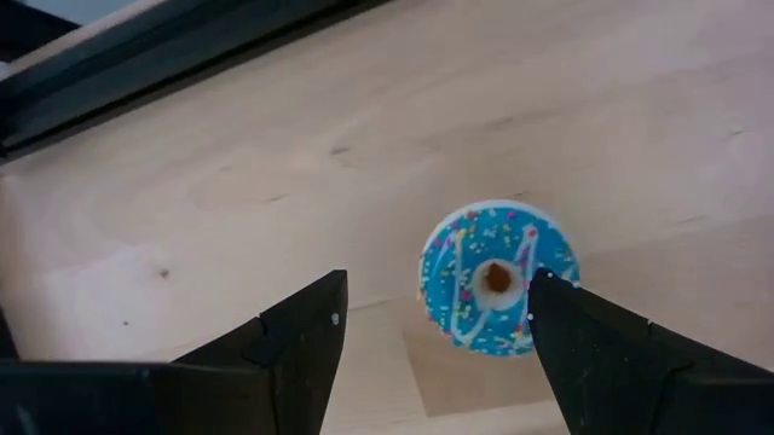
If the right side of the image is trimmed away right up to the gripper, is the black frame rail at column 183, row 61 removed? no
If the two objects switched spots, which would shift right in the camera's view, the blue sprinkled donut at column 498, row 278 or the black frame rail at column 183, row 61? the black frame rail
